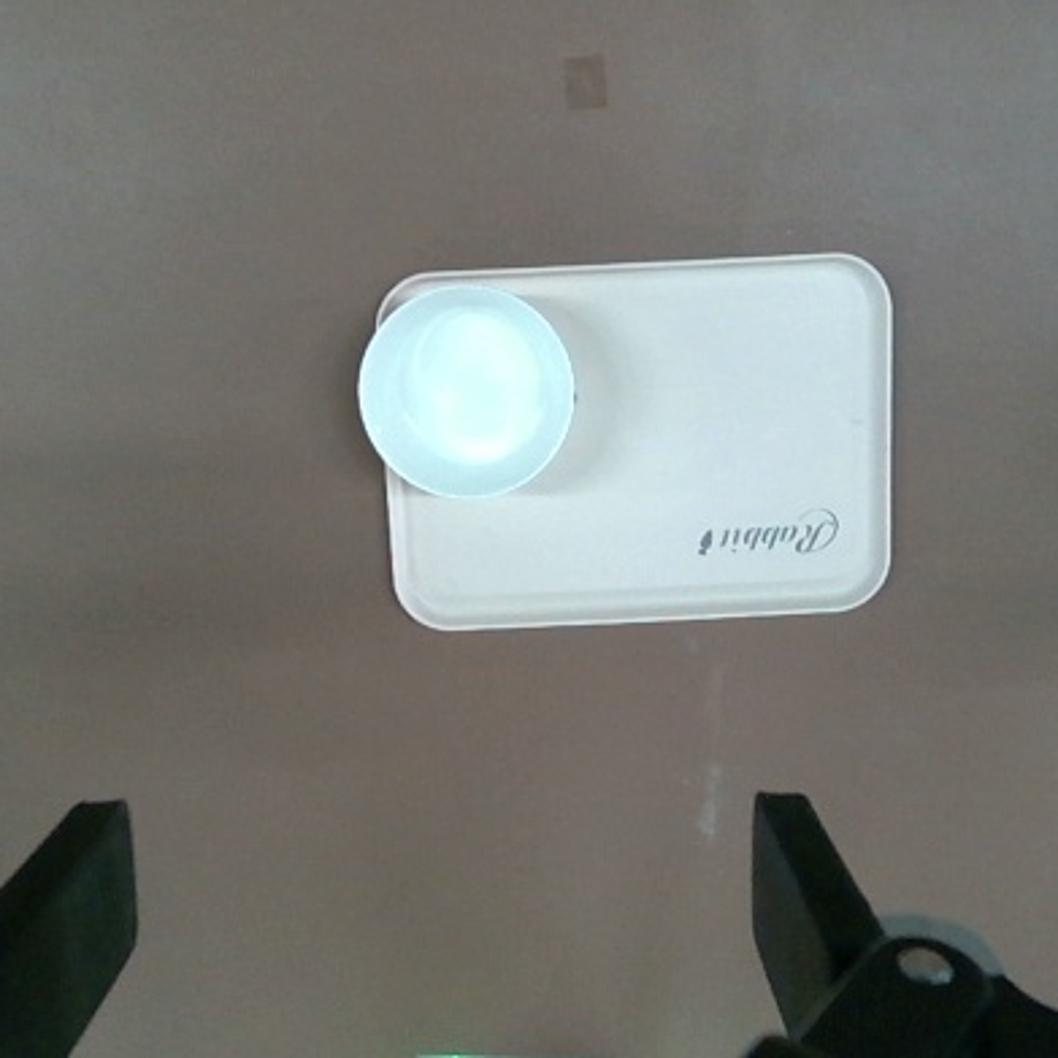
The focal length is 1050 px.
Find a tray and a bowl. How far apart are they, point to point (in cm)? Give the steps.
Tray: at (723, 437), depth ≈ 63.9 cm
Bowl: at (469, 385), depth ≈ 61.5 cm
Offset across the image ≈ 15.7 cm
Depth offset = 63.9 − 61.5 = 2.4 cm
Straight-line distance = √(offset across the image² + depth offset²) = √(15.7² + 2.4²) = 15.9 cm
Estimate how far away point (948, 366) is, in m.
0.634
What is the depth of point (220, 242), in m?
0.623
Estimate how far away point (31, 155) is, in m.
0.615
